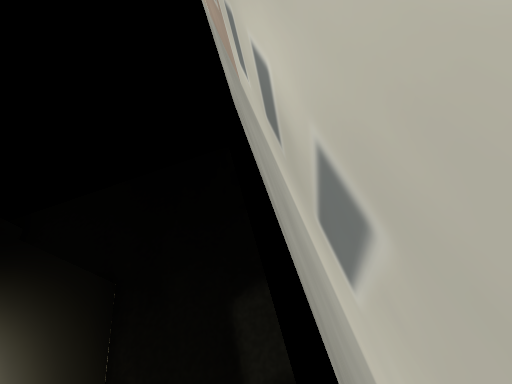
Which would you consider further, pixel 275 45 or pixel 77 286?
pixel 77 286

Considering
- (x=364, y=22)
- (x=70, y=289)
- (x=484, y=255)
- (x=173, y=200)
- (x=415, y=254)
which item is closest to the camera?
(x=484, y=255)

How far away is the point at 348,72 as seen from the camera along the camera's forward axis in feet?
0.645

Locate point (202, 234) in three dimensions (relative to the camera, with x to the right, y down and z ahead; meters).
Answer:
(-0.520, 0.413, 2.399)

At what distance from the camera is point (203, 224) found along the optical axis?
2467 millimetres

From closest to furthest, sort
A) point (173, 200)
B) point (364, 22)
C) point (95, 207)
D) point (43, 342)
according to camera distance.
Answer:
point (364, 22) < point (43, 342) < point (173, 200) < point (95, 207)

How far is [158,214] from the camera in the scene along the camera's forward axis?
8.754 feet

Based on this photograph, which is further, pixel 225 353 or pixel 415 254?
pixel 225 353

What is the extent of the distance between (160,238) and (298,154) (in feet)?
7.582

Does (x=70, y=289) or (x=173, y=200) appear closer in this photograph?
(x=70, y=289)

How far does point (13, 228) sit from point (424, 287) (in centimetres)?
396.1

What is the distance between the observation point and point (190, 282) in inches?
83.97

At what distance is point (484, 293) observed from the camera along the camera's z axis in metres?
0.135

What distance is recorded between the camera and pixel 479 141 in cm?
10.8

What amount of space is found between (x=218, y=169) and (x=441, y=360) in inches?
109.38

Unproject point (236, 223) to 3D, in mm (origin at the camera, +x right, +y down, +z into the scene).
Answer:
(-189, 305, 2394)

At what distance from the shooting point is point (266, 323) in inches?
71.70

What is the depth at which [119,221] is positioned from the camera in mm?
2725

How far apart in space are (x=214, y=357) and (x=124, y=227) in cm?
164.2

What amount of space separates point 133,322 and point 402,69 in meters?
2.462

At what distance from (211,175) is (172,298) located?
4.422 feet

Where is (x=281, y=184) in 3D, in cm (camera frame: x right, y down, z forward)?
(10.1, -3.0, 97.7)

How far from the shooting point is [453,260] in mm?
150
